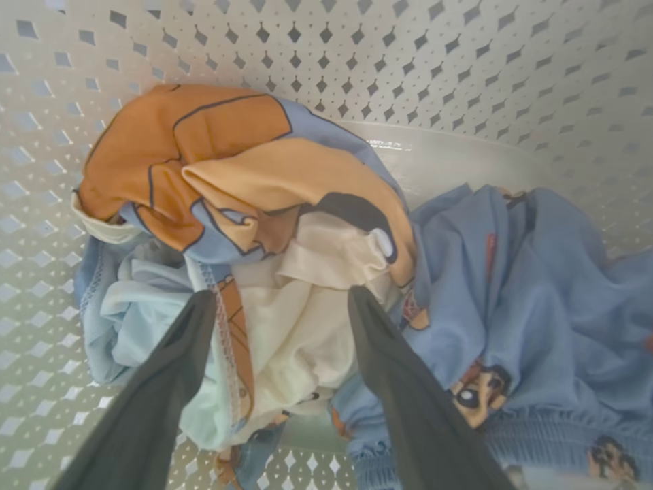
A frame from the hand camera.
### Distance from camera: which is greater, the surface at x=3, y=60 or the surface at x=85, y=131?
The surface at x=85, y=131.

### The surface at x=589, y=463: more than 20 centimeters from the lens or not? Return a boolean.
False

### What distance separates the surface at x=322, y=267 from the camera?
13 centimeters.

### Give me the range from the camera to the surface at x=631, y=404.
10 centimeters.

